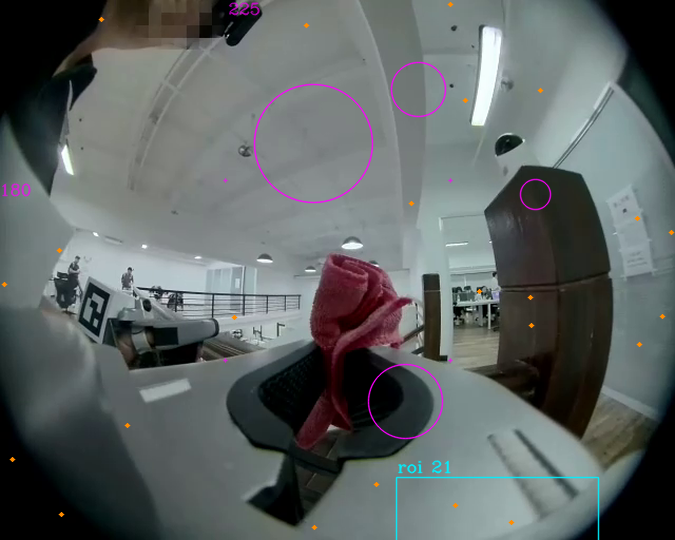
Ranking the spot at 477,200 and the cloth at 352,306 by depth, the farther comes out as the spot at 477,200.
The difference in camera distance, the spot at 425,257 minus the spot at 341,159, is -1.4 feet.
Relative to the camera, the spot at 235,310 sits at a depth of 17.0 feet.
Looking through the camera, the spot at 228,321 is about 14.2 feet away.
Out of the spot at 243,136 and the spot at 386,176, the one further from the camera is the spot at 386,176.
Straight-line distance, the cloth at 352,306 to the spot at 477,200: 9.9 feet.
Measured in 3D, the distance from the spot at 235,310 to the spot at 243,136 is 17.9 feet.
